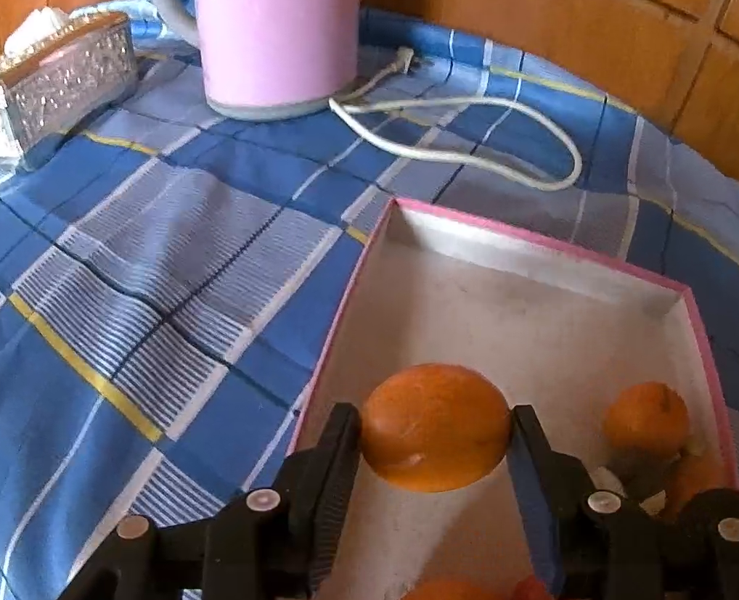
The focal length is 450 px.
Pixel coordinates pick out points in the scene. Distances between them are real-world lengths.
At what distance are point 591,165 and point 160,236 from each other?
34.4 cm

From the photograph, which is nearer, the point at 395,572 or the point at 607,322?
the point at 395,572

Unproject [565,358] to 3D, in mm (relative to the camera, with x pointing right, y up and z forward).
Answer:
(97, -29, 206)

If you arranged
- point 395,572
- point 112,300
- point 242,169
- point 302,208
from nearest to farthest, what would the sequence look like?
1. point 395,572
2. point 112,300
3. point 302,208
4. point 242,169

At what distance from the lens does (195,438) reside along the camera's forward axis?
16.8 cm

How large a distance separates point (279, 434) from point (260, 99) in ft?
0.888

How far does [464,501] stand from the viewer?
158 mm

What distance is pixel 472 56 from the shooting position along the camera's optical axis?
0.406 m

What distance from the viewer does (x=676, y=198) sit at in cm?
29.5

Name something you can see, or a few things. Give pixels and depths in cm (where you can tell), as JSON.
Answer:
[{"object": "pink-rimmed white tray", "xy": [544, 247], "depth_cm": 22.5}, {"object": "silver tissue box", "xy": [51, 83]}, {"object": "blue checked cloth", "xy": [72, 265], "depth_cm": 23.0}, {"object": "white cord", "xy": [471, 160]}]

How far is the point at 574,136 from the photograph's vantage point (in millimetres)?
379

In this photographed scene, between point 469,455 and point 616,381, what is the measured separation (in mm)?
141

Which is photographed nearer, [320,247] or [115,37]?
[320,247]

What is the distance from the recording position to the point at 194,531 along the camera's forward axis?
7.6 cm

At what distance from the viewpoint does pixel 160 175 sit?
288mm

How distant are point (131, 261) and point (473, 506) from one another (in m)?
0.216

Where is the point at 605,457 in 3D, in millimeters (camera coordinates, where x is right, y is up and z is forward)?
(104, -72, 171)

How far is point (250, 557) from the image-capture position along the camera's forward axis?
0.065m
